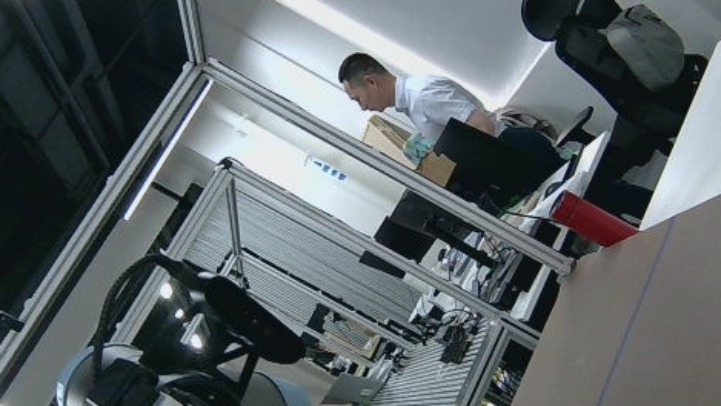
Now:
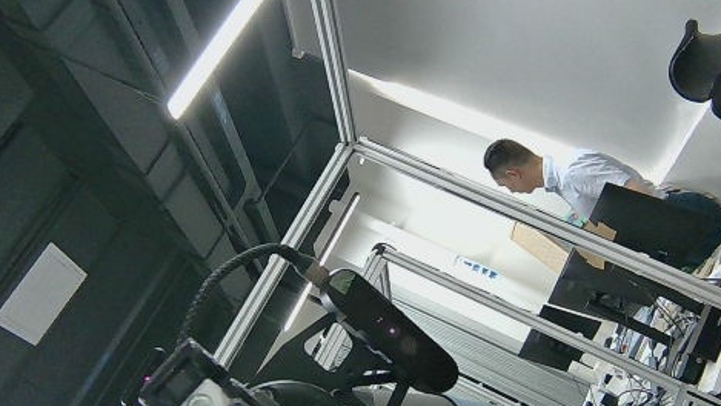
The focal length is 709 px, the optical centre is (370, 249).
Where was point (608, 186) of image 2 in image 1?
[452, 121]
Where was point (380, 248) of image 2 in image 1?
[227, 162]
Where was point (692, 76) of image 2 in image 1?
[542, 15]
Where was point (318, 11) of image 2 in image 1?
out of view
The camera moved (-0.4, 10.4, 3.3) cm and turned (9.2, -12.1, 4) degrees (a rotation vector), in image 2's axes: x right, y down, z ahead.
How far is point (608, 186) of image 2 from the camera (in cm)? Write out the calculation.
Same point in image 1: (452, 121)
Lens distortion: small
Without the rotation = (452, 121) rotated by (-9.2, 12.1, -4) degrees = (602, 222)
Shift in y = 222 - 186 = 36 px
Pixels from centre = 222 - 249 = -27 px
Depth = (focal length × move down - pixels from centre × move ahead) / shift = (709 × 10.4 - (-27) × 3.3) / 36 = (7373.6 - (-89.1)) / 36 = 7462.7 / 36 = 207.3 cm
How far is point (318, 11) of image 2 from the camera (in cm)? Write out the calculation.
Same point in image 1: out of view, so can't triangulate
Depth ≈ 119.1 cm
